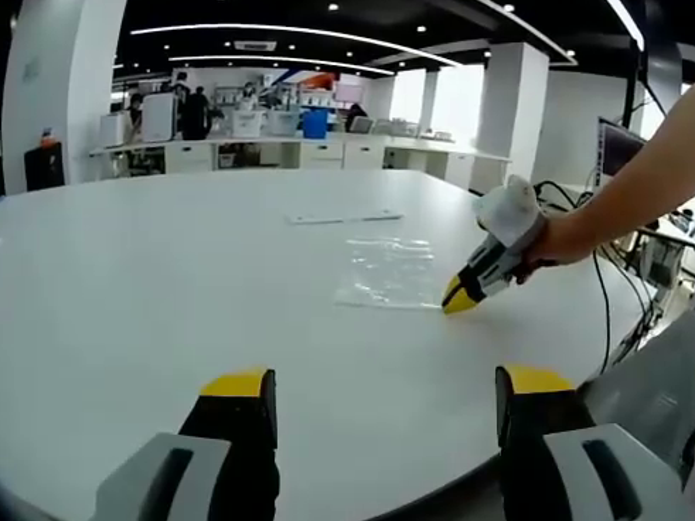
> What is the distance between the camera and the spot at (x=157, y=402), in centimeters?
23.0cm
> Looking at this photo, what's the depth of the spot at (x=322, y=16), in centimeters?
373.3cm
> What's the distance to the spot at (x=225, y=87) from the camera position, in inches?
209.8in
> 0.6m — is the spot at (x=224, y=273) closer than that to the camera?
yep
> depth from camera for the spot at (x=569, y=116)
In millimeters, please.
3503mm
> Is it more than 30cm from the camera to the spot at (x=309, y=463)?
nope
